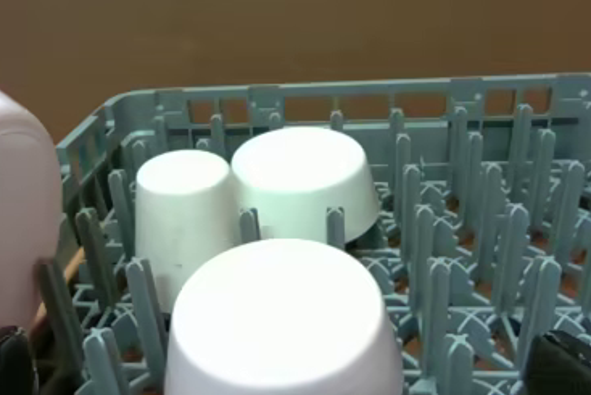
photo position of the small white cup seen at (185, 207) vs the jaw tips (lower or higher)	Higher.
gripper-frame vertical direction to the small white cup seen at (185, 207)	Down.
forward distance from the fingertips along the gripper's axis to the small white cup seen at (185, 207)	19.0 centimetres.
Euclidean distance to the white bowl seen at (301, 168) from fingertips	26.7 centimetres.
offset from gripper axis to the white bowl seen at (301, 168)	Right: 1.3 centimetres, then down: 8.0 centimetres.
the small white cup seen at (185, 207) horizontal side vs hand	Left.
